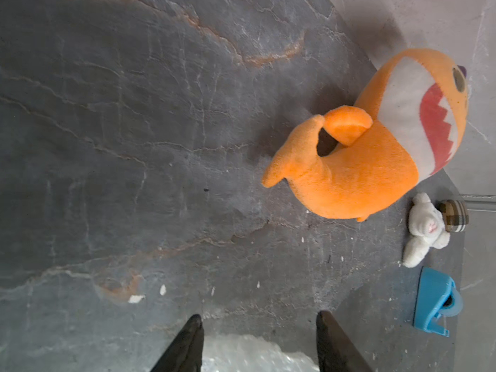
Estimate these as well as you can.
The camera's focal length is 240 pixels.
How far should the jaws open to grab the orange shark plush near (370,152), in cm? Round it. About 8 centimetres.
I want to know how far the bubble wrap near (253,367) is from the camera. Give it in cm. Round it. Depth: 18 centimetres.
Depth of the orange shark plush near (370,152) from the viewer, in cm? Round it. I'd estimate 19 centimetres.
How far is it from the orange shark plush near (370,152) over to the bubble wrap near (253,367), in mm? Close to 178 millimetres.
